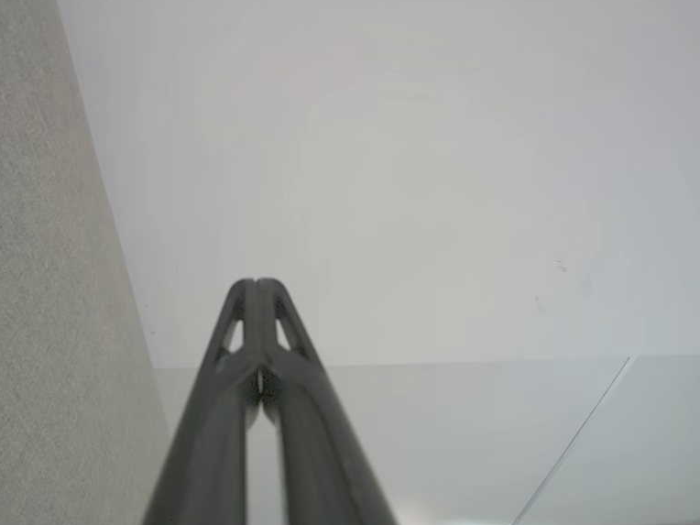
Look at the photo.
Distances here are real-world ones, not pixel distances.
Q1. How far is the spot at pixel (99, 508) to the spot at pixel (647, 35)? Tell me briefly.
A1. About 66.6 cm.

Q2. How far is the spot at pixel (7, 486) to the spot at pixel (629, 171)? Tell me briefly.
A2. About 68.2 cm.

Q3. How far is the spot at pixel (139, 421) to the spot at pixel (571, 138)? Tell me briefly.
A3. About 57.5 cm.

